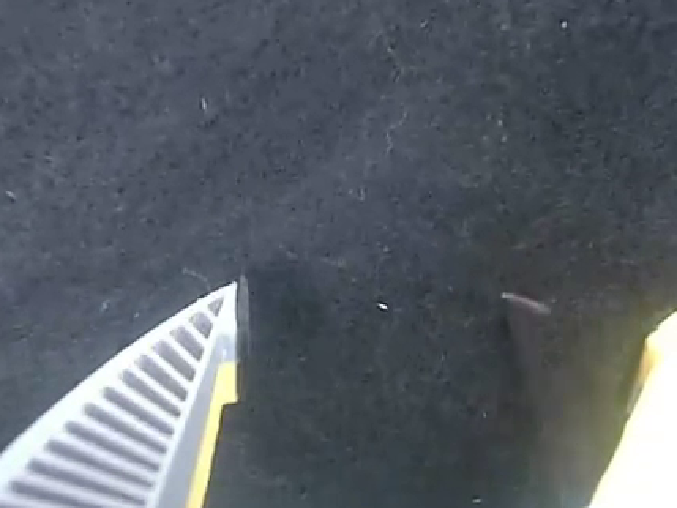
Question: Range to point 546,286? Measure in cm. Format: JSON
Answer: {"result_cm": 13.7}

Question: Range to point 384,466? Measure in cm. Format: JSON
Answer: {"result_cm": 14.1}

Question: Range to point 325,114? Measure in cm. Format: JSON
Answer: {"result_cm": 12.1}

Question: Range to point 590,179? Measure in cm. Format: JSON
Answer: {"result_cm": 13.3}

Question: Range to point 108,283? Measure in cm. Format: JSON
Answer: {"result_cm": 12.1}

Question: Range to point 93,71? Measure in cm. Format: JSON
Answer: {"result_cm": 11.2}

